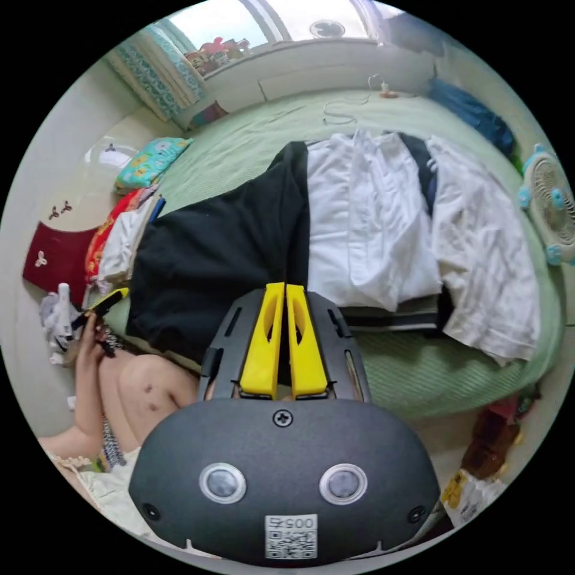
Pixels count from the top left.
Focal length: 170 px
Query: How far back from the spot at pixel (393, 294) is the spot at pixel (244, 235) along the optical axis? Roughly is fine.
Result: ~148 millimetres
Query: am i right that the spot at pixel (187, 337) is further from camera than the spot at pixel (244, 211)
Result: no
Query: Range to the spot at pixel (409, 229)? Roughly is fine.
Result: ~126 millimetres
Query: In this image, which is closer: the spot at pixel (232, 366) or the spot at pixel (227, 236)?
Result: the spot at pixel (232, 366)
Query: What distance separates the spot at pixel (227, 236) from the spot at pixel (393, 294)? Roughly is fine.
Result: ~293 millimetres
